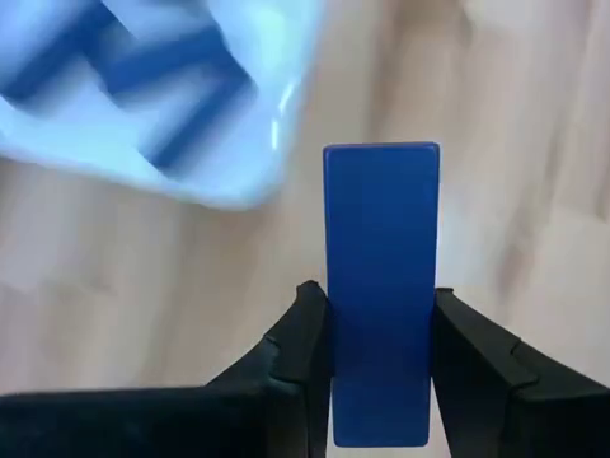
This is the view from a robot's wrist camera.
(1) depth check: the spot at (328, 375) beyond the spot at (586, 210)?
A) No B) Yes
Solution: A
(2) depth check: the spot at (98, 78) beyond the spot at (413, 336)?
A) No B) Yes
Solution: B
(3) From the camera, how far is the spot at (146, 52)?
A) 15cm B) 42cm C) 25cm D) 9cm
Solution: C
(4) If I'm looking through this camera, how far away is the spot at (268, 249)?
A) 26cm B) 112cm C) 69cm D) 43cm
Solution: A
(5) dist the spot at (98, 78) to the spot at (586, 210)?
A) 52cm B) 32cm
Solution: B
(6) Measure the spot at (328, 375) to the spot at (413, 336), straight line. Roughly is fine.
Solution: 3cm
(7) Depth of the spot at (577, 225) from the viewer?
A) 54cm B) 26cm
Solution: B
